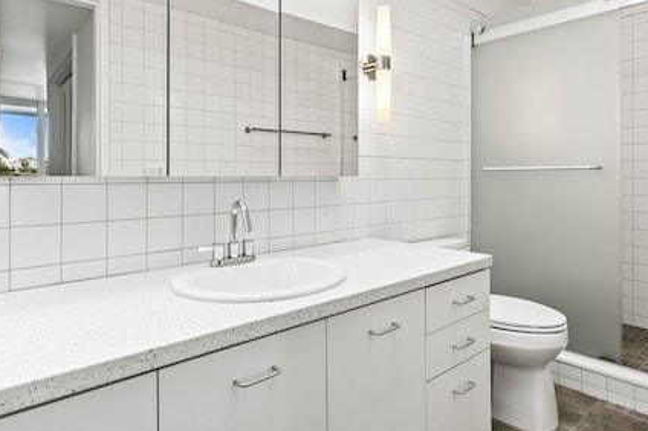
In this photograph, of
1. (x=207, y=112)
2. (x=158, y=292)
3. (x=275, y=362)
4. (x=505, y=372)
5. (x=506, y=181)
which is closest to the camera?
(x=275, y=362)

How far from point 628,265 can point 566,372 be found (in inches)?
44.2

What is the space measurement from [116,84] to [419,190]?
1.55m

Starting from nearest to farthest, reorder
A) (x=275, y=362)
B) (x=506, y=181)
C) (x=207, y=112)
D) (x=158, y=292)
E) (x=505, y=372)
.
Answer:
(x=275, y=362) < (x=158, y=292) < (x=207, y=112) < (x=505, y=372) < (x=506, y=181)

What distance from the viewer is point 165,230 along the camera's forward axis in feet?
4.80

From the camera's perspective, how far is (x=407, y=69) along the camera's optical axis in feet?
7.32

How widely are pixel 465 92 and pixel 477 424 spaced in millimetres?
1858

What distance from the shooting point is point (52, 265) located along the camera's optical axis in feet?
4.16

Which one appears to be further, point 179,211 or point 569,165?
point 569,165

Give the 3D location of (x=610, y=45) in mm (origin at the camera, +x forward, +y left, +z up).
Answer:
(2007, -1407, 836)

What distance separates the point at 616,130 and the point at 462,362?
141 cm

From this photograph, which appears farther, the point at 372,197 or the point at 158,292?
the point at 372,197

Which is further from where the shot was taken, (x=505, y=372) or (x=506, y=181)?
(x=506, y=181)

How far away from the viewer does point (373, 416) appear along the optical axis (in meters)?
1.22

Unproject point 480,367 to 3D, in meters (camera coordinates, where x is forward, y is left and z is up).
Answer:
(1.57, -0.56, -0.54)

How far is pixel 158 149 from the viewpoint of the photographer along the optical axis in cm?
138

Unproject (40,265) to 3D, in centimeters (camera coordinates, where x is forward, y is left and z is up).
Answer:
(125, 75, -13)

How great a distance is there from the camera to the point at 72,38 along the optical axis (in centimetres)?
123

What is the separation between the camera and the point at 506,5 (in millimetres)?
2838

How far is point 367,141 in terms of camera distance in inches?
81.5

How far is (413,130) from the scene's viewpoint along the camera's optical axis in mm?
2290

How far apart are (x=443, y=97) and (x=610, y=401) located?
175cm

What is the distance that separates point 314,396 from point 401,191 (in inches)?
53.2
